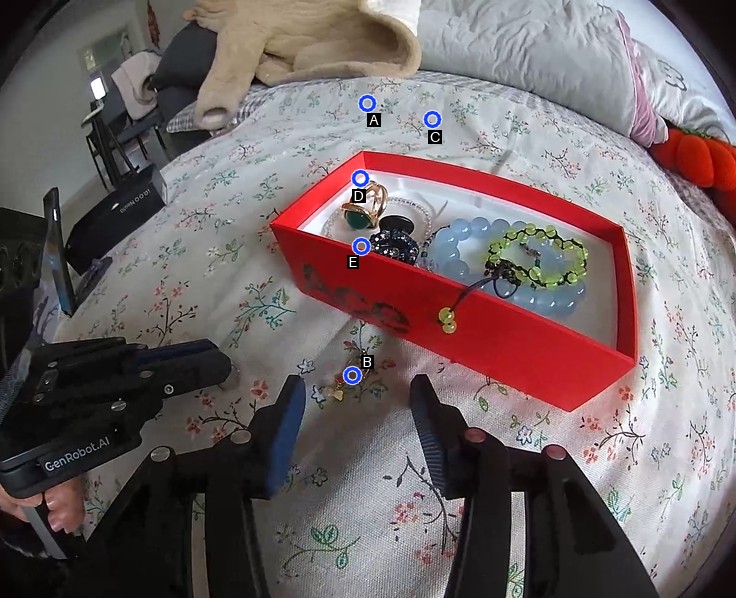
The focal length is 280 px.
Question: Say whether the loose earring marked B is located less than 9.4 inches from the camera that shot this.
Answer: yes

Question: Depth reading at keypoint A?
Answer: 15.7 inches

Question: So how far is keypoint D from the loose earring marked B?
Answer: 5.1 inches

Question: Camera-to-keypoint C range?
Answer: 13.7 inches

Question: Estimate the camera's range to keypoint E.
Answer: 5.9 inches

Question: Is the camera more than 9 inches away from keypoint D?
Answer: no

